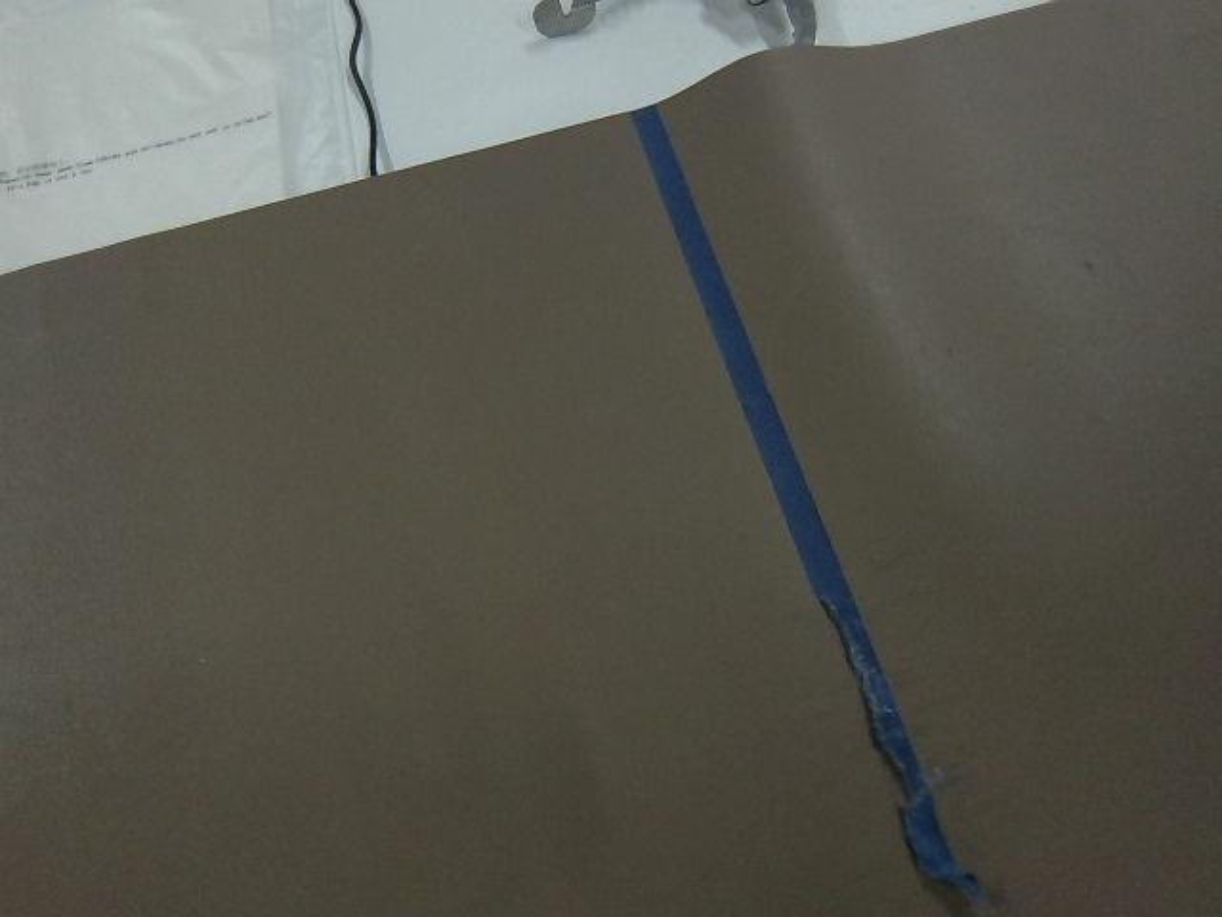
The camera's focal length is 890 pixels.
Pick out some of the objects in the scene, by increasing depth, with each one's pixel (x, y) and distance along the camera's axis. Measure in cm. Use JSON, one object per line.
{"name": "blue tape strip", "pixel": [928, 845], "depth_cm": 22.8}
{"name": "clear plastic bag", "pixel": [121, 119], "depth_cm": 49.1}

